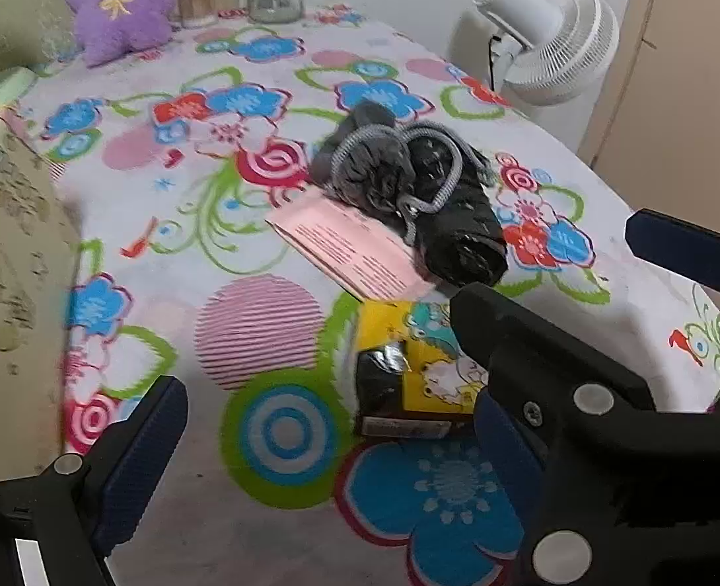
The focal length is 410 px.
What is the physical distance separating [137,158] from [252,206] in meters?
0.11

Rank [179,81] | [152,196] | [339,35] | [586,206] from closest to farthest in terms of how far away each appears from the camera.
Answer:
1. [152,196]
2. [586,206]
3. [179,81]
4. [339,35]

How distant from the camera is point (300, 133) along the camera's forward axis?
269 mm

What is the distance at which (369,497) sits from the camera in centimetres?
13.4

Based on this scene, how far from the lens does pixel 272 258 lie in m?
0.20

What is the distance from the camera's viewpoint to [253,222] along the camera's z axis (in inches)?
8.35

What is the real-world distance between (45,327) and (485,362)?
16.7 cm

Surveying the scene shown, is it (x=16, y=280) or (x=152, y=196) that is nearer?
(x=16, y=280)

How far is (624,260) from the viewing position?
219 millimetres

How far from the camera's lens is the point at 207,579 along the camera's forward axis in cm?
10.9

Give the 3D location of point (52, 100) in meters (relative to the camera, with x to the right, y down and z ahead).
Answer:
(-0.336, -0.210, 0.314)

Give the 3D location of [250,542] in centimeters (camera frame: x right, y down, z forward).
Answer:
(-3.7, 8.9, 12.0)

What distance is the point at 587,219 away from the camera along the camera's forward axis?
0.24 m

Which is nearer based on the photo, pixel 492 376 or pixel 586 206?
pixel 492 376

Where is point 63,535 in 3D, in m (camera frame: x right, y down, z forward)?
(-0.050, 0.043, 0.047)

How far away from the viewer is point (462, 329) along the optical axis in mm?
97

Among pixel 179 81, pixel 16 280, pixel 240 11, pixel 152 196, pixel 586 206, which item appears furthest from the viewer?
pixel 240 11

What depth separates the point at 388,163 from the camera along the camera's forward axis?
188 mm

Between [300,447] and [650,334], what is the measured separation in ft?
0.63

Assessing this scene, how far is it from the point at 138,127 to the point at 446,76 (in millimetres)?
290

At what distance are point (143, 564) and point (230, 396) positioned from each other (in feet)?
0.26

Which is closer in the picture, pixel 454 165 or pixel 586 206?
pixel 454 165

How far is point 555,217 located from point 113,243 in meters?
0.27
